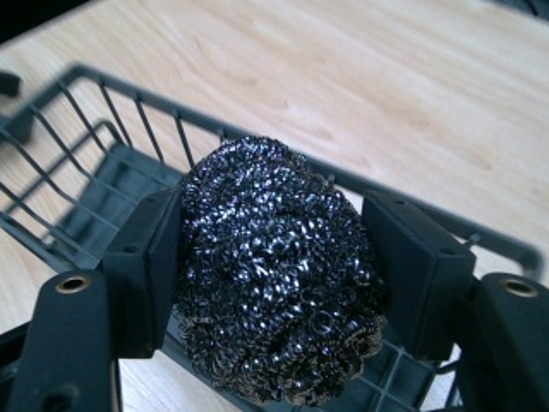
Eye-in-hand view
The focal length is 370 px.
### How far back from the lens is the spot at <486, 107> in inches? Answer in JSON.
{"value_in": 12.0}

### Find the distance between the scourer at pixel <273, 284> and the camera. (Unit: inches) Answer in JSON.
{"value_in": 3.1}

### Range to the spot at <282, 124> in inches? Answer in JSON.
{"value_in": 12.0}

### Need the camera-distance difference: the spot at <340, 163> minus the spot at <304, 254>. (Unit: inches) Answer in JSON.
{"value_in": 7.8}

### What's the camera depth reading for the spot at <306, 145> in inches? Answer in JSON.
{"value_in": 11.5}

